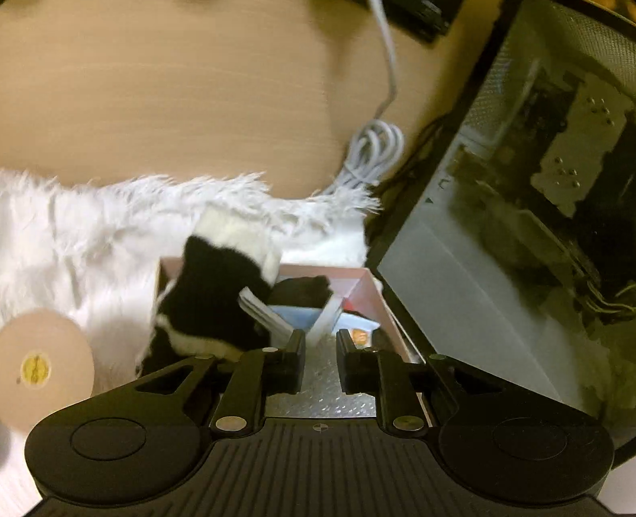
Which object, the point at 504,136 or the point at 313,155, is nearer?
the point at 504,136

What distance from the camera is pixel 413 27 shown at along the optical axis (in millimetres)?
226

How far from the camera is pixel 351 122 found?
0.309 metres

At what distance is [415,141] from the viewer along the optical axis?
0.306 metres

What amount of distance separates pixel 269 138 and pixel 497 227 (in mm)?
231

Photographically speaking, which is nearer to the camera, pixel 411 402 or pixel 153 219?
pixel 411 402

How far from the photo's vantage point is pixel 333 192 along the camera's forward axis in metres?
0.324

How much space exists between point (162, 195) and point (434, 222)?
0.879ft

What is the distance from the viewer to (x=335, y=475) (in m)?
0.046

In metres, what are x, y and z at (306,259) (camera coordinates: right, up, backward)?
(-0.013, -0.001, -0.349)

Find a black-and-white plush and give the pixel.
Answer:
(214, 292)

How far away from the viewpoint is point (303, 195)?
13.82 inches

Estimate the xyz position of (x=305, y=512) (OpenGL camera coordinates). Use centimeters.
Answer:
(-0.2, -4.2, -3.7)

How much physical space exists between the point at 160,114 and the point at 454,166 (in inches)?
10.65

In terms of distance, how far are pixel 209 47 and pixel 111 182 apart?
146 millimetres

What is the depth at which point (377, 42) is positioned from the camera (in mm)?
242

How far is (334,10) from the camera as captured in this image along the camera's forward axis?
0.203m
